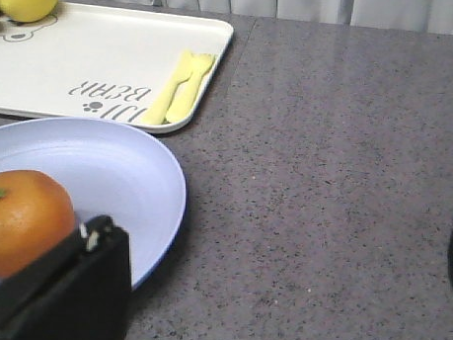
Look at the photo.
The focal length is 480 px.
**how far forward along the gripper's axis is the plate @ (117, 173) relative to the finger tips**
28.3 centimetres.

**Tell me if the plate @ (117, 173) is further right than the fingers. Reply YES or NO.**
NO.

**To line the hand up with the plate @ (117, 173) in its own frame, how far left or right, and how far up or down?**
Left by 14.4 centimetres and down by 12.8 centimetres.

